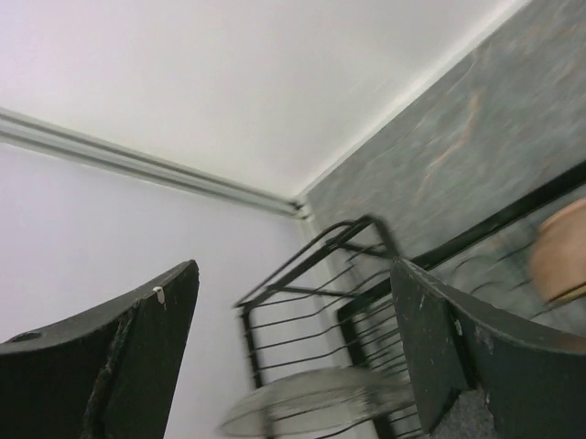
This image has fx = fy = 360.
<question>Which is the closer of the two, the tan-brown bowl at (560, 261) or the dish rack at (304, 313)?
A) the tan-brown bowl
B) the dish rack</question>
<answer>A</answer>
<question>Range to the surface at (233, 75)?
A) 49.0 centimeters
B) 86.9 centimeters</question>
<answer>A</answer>
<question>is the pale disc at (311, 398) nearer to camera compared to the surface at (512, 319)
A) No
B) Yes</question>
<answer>A</answer>
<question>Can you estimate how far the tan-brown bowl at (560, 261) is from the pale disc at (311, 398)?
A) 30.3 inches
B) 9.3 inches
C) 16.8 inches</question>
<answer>B</answer>
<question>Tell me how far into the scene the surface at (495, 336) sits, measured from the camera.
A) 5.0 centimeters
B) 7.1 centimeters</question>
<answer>B</answer>
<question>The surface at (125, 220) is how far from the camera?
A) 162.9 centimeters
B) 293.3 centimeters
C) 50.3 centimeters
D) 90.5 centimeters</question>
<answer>C</answer>
